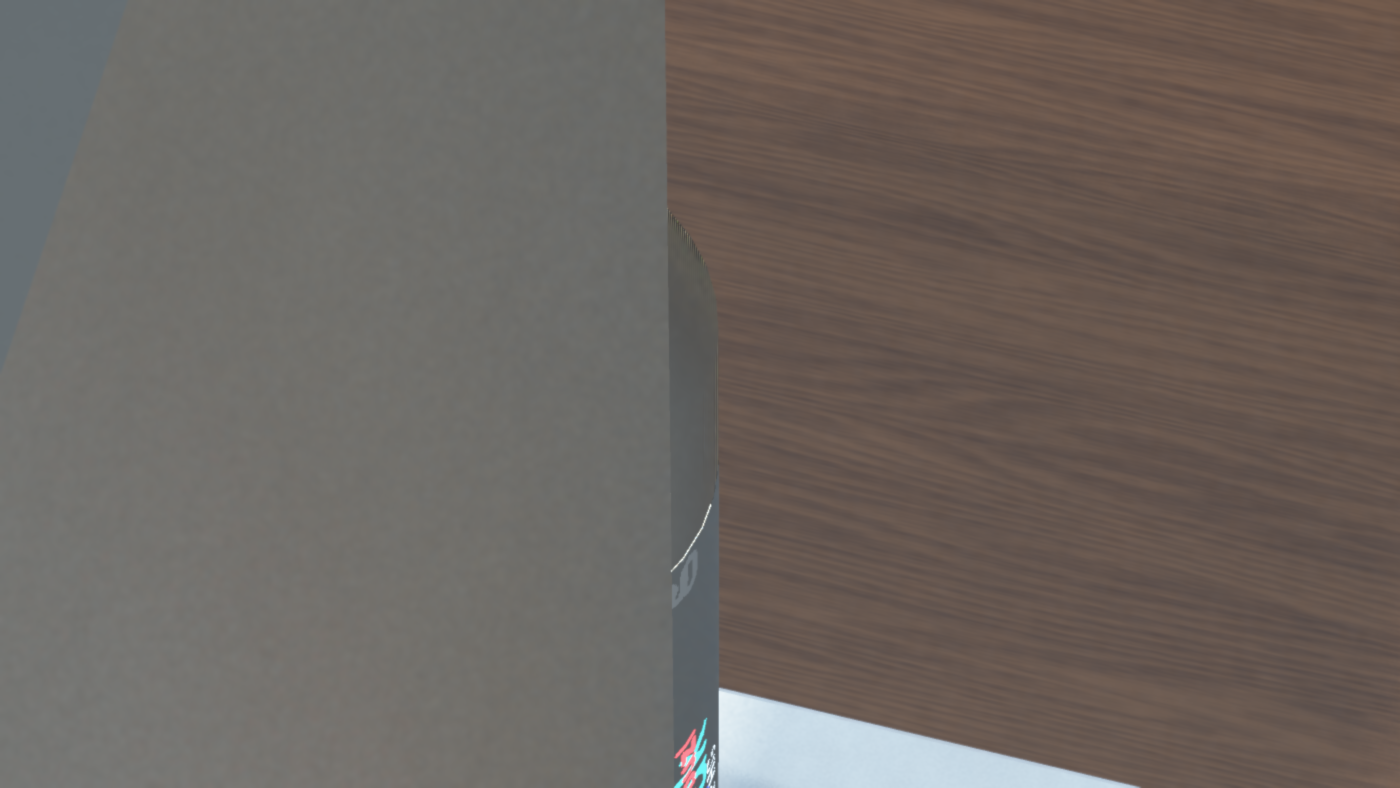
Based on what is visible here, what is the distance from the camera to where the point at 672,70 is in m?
1.934

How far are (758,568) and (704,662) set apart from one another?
92.9cm

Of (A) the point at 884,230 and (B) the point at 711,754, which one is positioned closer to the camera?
(B) the point at 711,754

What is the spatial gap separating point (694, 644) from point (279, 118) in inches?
17.14

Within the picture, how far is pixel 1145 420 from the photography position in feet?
6.024

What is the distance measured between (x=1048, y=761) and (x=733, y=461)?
165 millimetres

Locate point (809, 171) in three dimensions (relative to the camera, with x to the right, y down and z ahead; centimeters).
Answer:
(4.1, -8.2, 190.5)

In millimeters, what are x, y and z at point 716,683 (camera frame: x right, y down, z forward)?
(3, 50, 890)

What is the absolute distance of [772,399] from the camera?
1.842 m

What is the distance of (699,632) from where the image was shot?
859mm

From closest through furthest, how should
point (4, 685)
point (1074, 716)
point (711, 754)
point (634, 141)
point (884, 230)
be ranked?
point (4, 685) → point (634, 141) → point (711, 754) → point (1074, 716) → point (884, 230)

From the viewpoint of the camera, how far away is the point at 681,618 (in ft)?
2.775

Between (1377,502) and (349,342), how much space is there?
136.6cm

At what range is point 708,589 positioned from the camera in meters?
0.856

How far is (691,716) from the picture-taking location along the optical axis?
87.4 cm

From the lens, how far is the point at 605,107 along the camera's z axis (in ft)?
2.031

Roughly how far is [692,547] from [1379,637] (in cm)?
97.6

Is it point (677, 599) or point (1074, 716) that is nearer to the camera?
point (677, 599)

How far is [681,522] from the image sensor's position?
0.824 meters

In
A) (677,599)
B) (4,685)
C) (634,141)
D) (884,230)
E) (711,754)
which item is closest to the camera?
(4,685)

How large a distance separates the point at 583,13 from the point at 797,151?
1322 millimetres

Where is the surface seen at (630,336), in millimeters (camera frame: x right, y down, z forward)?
(-9, -8, 674)
